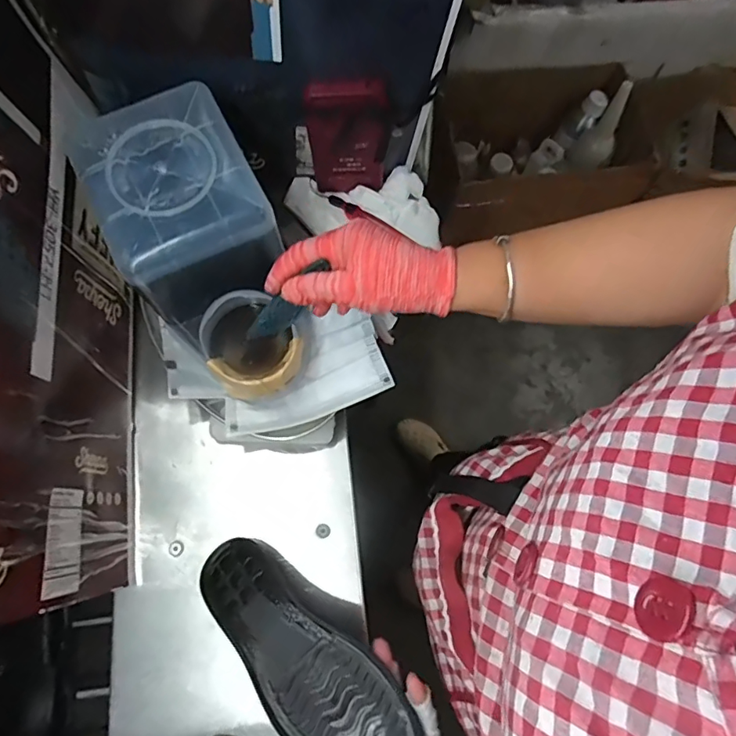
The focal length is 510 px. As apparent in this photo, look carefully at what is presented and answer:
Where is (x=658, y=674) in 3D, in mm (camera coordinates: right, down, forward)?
(108, 115, 190)

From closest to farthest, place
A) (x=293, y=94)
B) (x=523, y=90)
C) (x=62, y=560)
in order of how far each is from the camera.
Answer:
(x=62, y=560) → (x=293, y=94) → (x=523, y=90)

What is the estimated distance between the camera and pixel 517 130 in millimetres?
1350

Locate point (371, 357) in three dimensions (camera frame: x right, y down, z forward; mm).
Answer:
(4, -11, 516)

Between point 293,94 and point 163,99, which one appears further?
point 293,94

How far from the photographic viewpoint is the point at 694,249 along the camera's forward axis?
339 millimetres

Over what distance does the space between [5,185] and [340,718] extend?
0.477 meters

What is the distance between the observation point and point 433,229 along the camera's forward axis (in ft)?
2.022

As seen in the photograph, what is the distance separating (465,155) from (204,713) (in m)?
1.191

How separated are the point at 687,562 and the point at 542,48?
1203 millimetres

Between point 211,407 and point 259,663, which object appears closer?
point 259,663

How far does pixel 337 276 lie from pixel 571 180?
89.4cm

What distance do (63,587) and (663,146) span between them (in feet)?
4.953

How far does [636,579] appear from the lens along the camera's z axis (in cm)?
21.3

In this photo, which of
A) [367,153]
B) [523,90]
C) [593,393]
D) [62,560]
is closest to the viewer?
[62,560]

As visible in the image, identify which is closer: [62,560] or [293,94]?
[62,560]

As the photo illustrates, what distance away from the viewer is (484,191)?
1066 millimetres

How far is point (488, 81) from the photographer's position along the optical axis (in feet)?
3.896

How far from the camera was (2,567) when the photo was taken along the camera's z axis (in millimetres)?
339

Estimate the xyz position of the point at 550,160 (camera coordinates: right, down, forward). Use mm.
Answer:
(448, -509, 1246)

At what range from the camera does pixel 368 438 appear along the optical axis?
124.9 centimetres

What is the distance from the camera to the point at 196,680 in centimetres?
48.3

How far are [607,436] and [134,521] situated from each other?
0.458 metres
